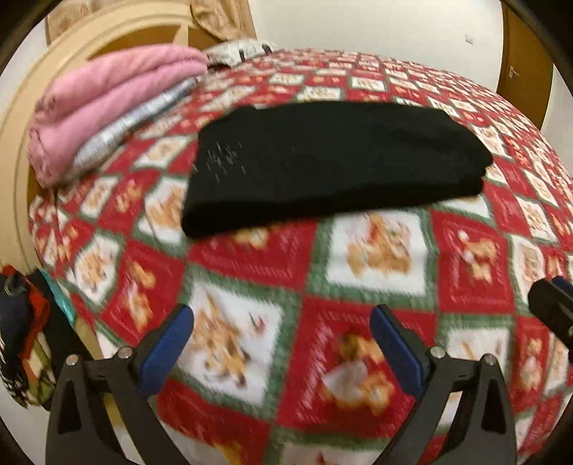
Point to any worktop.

This photo doesn't show any worktop.

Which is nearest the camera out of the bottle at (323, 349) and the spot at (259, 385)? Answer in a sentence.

I can't answer that: there isn't a bottle in the photo.

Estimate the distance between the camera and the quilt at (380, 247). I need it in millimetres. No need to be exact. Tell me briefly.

Roughly 147 mm from the viewpoint.

